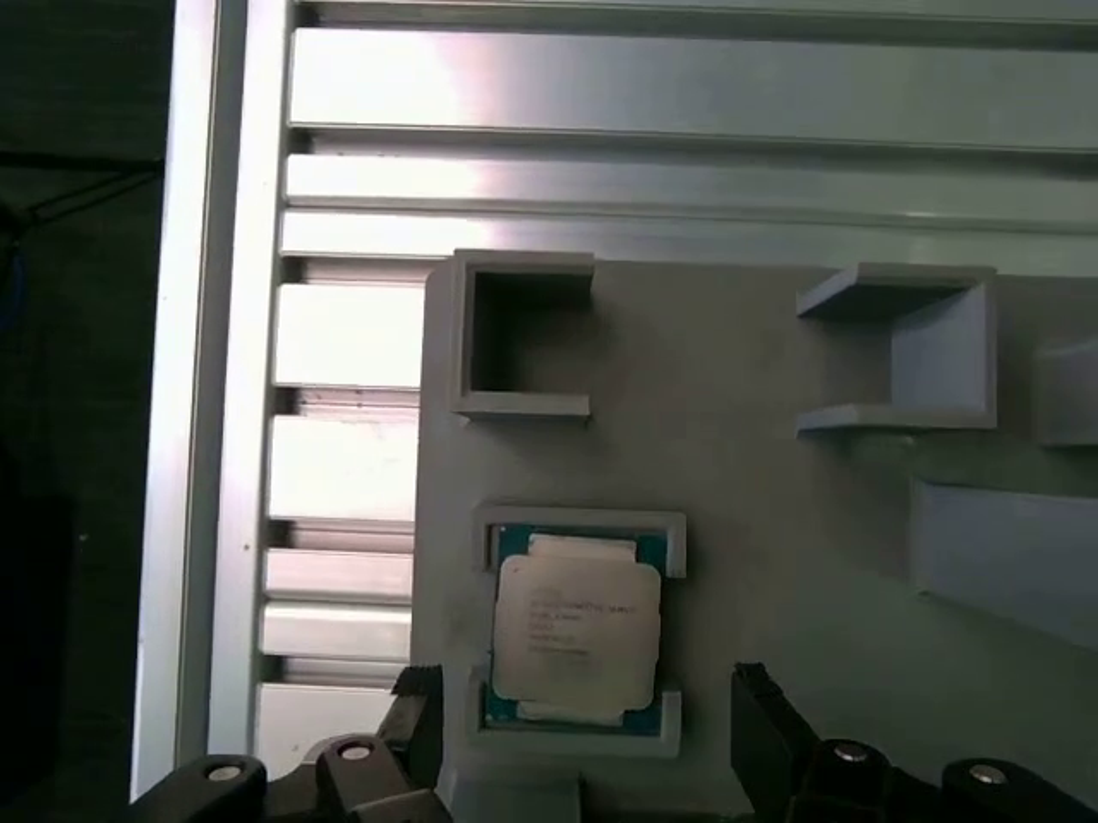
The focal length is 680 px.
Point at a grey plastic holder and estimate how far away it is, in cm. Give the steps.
Location: (1066, 369)
Endpoints: (1066, 347), (1066, 446)
Apparent span = 446 - 347 = 99 px
Physical span: about 2.7 cm
Distance = focal length * physical span / apparent span = 680 * 2.7 / 99 = 18.5 cm
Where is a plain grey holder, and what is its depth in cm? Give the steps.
Location: (935, 309)
Endpoints: (896, 264), (896, 427)
Apparent span = 427 - 264 = 163 px
Physical span: about 3.8 cm
Distance = focal length * physical span / apparent span = 680 * 3.8 / 163 = 15.9 cm
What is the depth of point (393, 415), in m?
0.205
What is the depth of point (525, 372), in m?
0.196
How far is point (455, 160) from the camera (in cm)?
20.7
